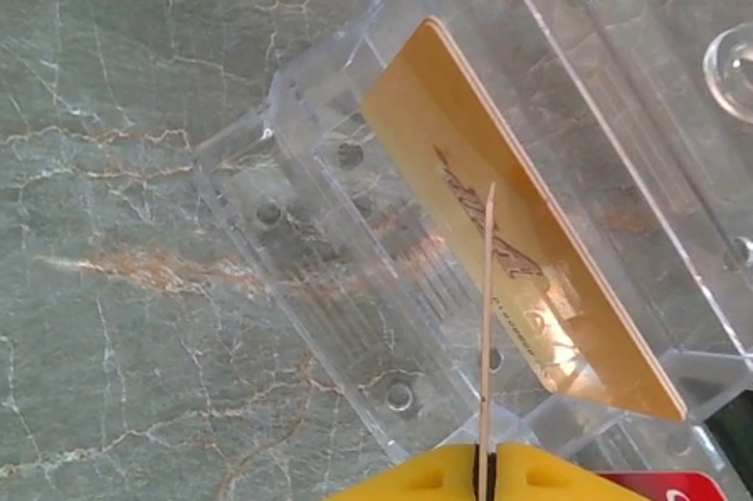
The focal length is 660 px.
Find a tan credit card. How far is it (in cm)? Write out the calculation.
Position in the image: (429, 113)
Endpoints: (394, 59), (621, 407)
Span in the image = √((621 − 394)² + (407 − 59)²) = 415 px
Actual span ≈ 8.4 cm
Depth = focal length × actual span / span in the image = 660 × 8.4 / 415 = 13.4 cm
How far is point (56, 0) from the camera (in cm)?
16.5
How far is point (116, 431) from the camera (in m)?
0.169
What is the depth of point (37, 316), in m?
0.164
